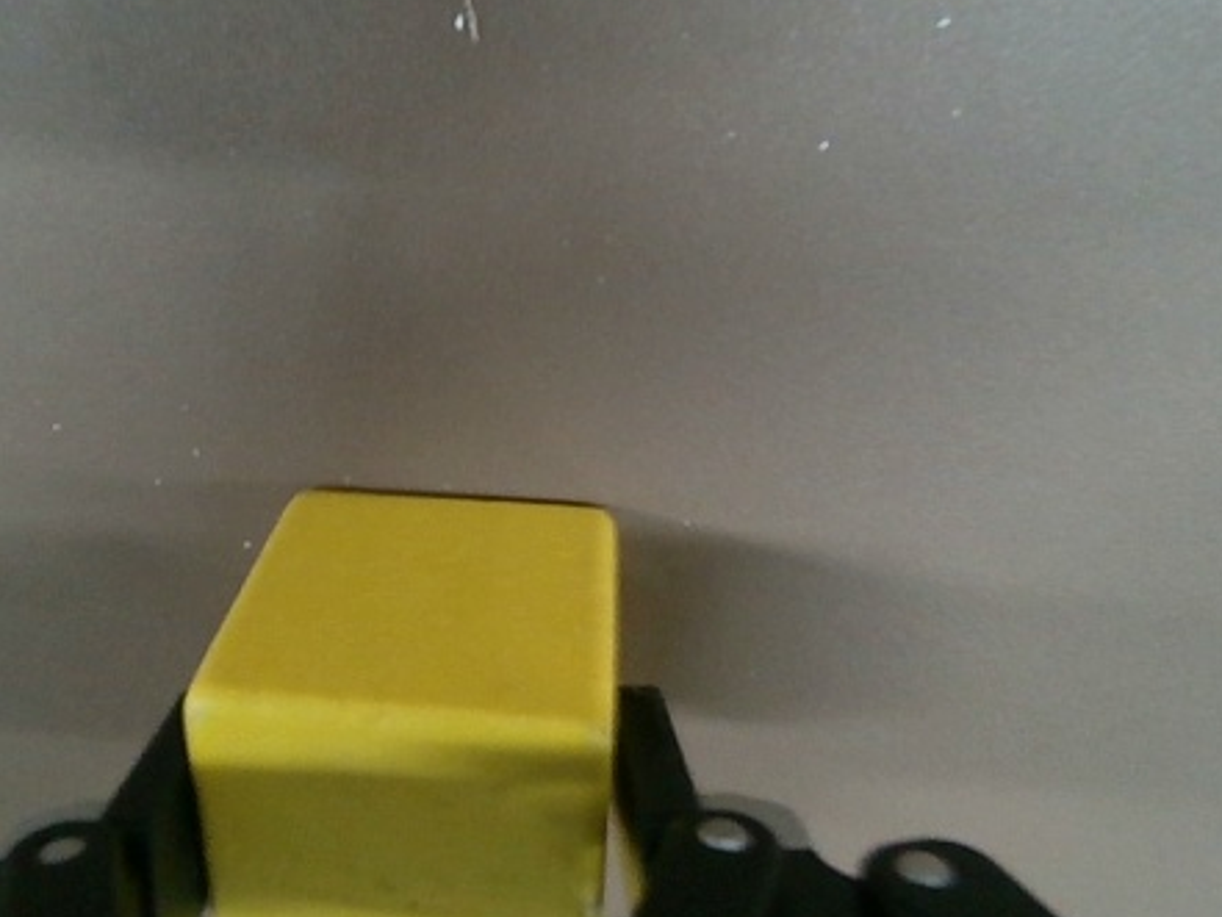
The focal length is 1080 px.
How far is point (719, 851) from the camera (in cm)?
11.2
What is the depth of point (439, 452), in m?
0.164
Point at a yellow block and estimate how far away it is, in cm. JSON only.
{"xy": [403, 702], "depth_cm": 12.4}
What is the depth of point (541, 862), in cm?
12.5
